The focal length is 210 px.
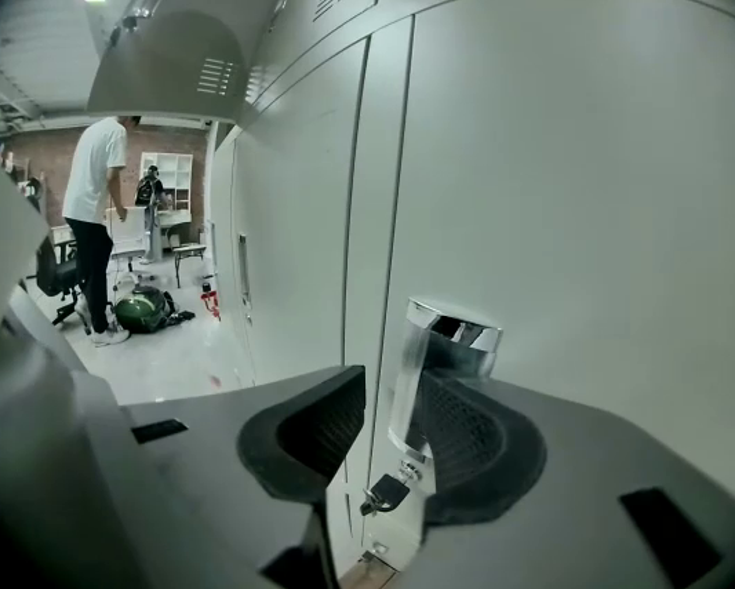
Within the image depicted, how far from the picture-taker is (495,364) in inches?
3.77

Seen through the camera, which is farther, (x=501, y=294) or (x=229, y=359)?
(x=229, y=359)

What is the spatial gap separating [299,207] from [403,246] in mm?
97

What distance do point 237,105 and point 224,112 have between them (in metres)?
0.026

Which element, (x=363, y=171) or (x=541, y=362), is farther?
(x=363, y=171)

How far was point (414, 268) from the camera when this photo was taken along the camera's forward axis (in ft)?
0.312

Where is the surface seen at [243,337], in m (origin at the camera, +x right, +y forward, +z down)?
(-0.241, 0.385, 0.087)

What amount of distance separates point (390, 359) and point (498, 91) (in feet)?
0.462

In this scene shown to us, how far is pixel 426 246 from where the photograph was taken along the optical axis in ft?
0.288

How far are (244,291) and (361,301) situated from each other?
9.99 inches

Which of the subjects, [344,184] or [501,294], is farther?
[344,184]

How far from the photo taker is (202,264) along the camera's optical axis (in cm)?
228.8

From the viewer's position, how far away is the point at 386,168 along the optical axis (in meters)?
0.091

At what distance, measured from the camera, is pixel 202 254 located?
2.259 m

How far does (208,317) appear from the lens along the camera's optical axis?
68.5 centimetres

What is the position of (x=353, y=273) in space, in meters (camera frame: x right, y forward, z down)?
(-0.008, 0.124, -0.012)

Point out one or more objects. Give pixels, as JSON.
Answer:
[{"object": "small key", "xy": [384, 490]}, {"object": "white shirt", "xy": [95, 215]}, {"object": "green bag", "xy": [142, 312]}]

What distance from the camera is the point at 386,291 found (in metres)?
0.111
